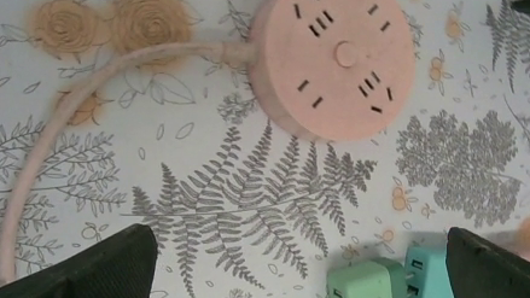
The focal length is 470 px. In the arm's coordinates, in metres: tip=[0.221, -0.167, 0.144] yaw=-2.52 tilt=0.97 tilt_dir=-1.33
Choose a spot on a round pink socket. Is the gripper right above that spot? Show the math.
Round pink socket: pixel (332, 71)
Going straight down, the gripper lands at: (189, 208)
Gap right in the image ≈ 0.073 m
Gap up in the image ≈ 0.078 m
Image right, in the arm's axes = (cos(yaw), sin(yaw)) = (cos(-2.52), sin(-2.52)) = (-0.813, -0.582)
Image up, in the arm's axes = (-sin(yaw), cos(yaw)) = (0.582, -0.813)
Move = gap right × image right + gap up × image up = 0.073 × (-0.813, -0.582) + 0.078 × (0.582, -0.813) = (-0.014, -0.106) m
Goal = tip + move = (0.221, -0.167) + (-0.014, -0.106) = (0.207, -0.273) m
Distance to move = √((-0.014)² + (-0.106)²) = 0.107 m
Lined up (within 0.02 m)? 0.107 ≥ 0.02, so no
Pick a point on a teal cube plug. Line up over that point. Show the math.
Teal cube plug: pixel (429, 288)
Going straight down, the gripper lands at: (189, 208)
Gap right in the image ≈ 0.156 m
Gap up in the image ≈ -0.057 m
Image right, in the arm's axes = (cos(yaw), sin(yaw)) = (cos(-2.52), sin(-2.52)) = (-0.813, -0.582)
Image up, in the arm's axes = (-sin(yaw), cos(yaw)) = (0.582, -0.813)
Move = gap right × image right + gap up × image up = 0.156 × (-0.813, -0.582) + (-0.057) × (0.582, -0.813) = (-0.160, -0.044) m
Goal = tip + move = (0.221, -0.167) + (-0.160, -0.044) = (0.061, -0.211) m
Distance to move = √((-0.160)² + (-0.044)²) = 0.166 m
Lined up before moving (within 0.02 m)? 0.166 ≥ 0.02, so no
